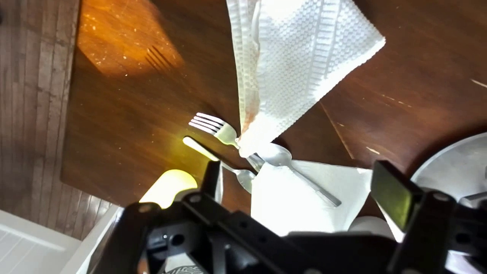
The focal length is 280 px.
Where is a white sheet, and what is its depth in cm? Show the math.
Position in the image: (296, 202)
Endpoints: (252, 196), (364, 202)
Size in the image = sqrt((364 - 252)^2 + (202 - 196)^2) = 112 px
Real size ≈ 16.2 cm
Distance from the camera = focal length * real size / size in the image = 280 * 16.2 / 112 = 40.5 cm
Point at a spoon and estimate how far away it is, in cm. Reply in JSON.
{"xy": [274, 154], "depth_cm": 37.3}
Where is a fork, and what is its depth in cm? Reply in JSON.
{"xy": [225, 133], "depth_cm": 36.5}
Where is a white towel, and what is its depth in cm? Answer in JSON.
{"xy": [300, 72], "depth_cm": 28.8}
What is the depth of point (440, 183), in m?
0.367
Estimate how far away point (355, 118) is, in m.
0.336
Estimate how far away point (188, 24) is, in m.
0.299
